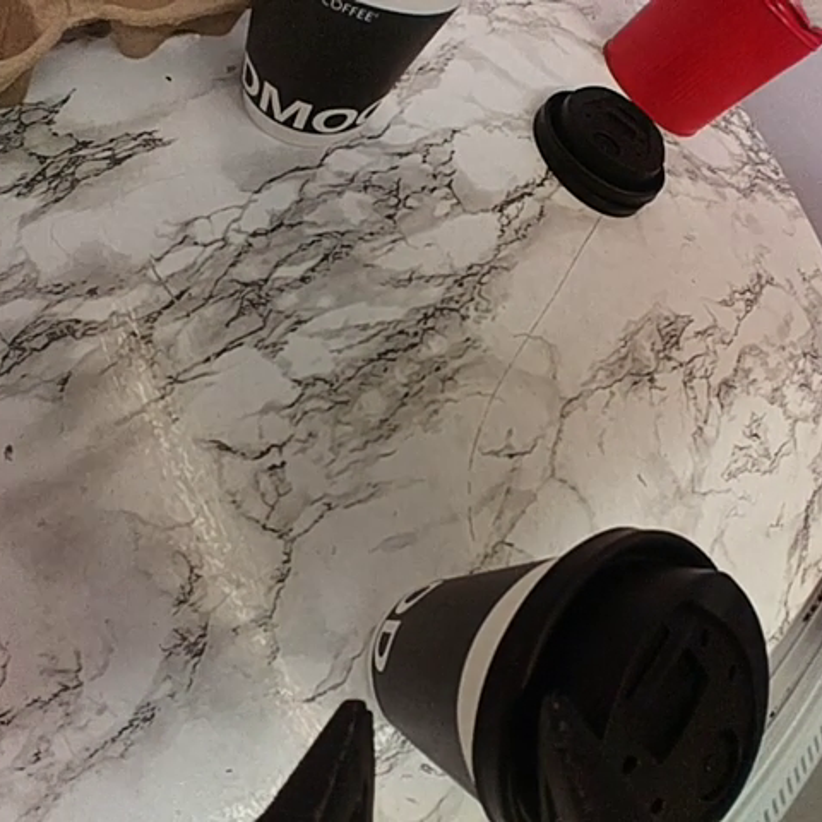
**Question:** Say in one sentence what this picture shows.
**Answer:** A marble-patterned surface holds black paper coffee cups, a loose black lid and a red container, with dark gripper fingers at the bottom edge.

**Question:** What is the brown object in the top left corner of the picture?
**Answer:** It looks like part of a molded-pulp carton or tray.

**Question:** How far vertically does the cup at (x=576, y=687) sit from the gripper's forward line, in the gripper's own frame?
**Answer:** up: 2 millimeters

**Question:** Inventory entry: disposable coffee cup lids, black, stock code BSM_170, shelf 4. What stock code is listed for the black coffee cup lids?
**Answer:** The stock code is BSM_170.

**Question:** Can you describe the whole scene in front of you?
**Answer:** You are looking down at a white, marble-patterned surface with grey and black veins. A lidded black coffee cup is close to your dark gripper fingers, and another black cup with white lettering stands farther away. A loose black lid, a red container and part of a brown molded-pulp item are near the far side.

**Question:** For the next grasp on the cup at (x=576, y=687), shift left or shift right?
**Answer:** right

